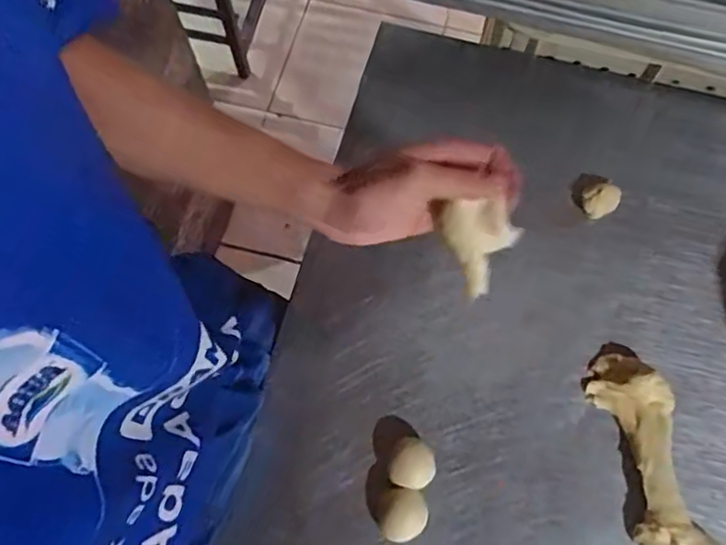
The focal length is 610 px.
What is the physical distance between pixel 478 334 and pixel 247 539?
0.271 meters

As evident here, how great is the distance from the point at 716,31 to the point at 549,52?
0.182m

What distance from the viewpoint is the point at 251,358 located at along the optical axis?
50.1 cm

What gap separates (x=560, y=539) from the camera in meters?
0.521

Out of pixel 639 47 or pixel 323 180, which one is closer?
pixel 323 180

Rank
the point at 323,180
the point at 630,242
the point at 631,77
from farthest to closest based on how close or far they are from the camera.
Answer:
the point at 631,77, the point at 630,242, the point at 323,180

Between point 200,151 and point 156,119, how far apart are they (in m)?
0.032

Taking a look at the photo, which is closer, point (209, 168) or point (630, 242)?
point (209, 168)

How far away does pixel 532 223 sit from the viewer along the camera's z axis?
615 millimetres

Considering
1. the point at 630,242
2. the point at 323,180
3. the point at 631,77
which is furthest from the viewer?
the point at 631,77

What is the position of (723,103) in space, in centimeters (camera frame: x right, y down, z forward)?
(41.6, -19.5, 69.0)

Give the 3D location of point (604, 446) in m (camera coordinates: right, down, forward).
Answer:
(0.220, 0.158, 0.550)

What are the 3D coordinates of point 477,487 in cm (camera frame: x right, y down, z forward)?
(10.2, 19.1, 53.8)

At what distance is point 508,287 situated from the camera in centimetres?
58.9

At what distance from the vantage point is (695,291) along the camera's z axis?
59.0 centimetres

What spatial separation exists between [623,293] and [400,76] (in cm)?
34.7

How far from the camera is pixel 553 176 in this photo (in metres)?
0.627

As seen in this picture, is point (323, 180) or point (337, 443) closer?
point (323, 180)

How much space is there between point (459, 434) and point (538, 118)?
0.354 meters

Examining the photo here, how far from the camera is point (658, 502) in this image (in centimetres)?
51.0

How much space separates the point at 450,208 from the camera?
41.2 centimetres

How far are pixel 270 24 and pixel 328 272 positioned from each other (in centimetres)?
149.5

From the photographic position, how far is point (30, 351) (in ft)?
0.711
